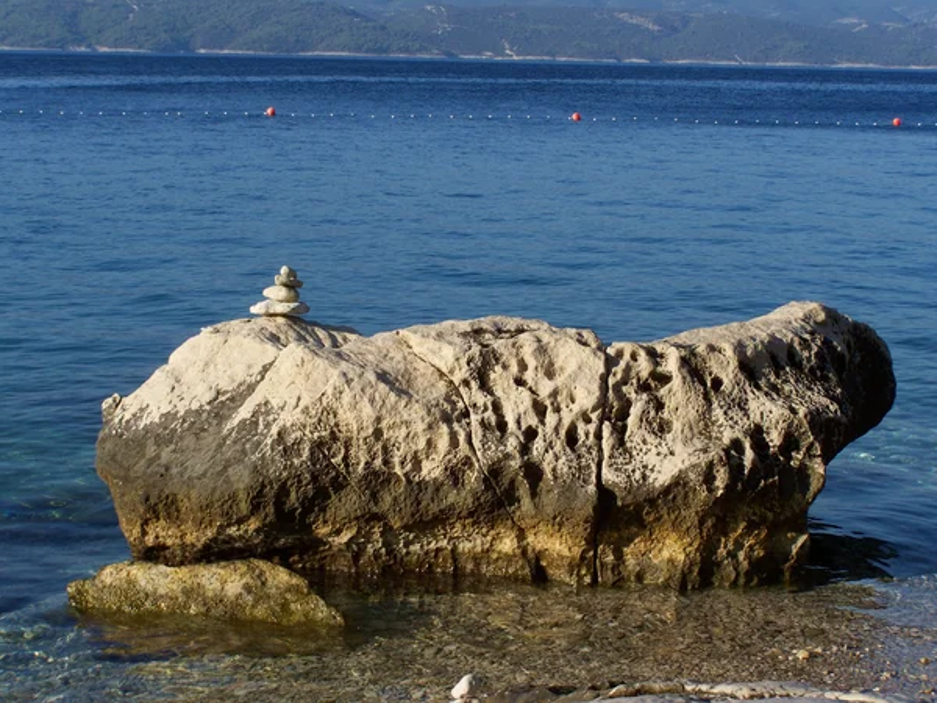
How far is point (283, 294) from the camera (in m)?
10.00
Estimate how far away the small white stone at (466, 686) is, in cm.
753.5
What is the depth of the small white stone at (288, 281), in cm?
1007.0
